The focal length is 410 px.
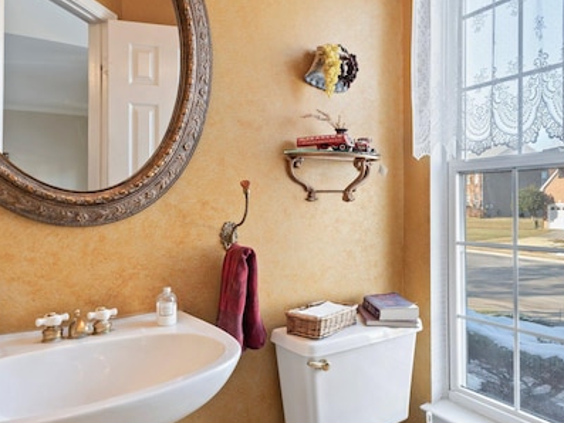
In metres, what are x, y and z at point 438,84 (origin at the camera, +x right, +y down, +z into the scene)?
(0.62, -0.50, 1.55)

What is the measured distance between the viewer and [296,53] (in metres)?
1.55

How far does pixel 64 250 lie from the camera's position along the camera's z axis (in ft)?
3.97

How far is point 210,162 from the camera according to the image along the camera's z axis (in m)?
1.40

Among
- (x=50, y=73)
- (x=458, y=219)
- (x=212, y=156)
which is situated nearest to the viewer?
(x=50, y=73)

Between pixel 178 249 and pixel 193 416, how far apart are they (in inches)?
21.5

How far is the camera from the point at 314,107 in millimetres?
1589

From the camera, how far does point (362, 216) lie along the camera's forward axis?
1715 millimetres

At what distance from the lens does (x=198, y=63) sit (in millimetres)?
1357

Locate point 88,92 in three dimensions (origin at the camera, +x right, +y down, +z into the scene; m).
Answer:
(-0.54, -0.34, 1.24)

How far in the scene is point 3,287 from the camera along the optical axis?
115 cm

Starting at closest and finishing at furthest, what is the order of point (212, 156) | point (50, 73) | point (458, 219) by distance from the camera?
1. point (50, 73)
2. point (212, 156)
3. point (458, 219)

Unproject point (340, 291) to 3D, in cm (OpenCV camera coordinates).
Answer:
(25, 33, 166)

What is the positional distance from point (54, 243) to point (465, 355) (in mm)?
1571

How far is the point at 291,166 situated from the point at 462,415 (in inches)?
47.4

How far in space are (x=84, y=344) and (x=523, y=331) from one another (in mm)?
1434

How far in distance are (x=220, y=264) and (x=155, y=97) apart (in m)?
0.57

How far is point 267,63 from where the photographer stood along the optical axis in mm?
1498

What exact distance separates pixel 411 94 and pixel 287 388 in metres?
1.28

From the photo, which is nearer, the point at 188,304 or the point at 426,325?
the point at 188,304

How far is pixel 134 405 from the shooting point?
769 mm

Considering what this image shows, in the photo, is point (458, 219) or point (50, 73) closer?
point (50, 73)
